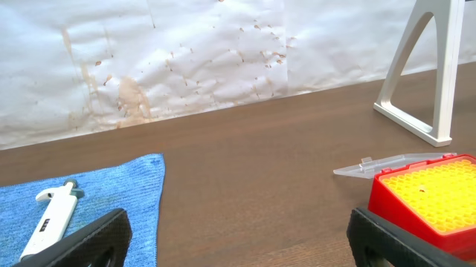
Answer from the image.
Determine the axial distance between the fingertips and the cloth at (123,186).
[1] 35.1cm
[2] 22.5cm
2
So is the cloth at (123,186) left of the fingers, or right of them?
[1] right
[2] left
2
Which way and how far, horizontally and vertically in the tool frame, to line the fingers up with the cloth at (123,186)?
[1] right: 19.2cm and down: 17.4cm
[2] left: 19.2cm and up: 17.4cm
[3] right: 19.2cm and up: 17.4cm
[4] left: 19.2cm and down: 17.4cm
4
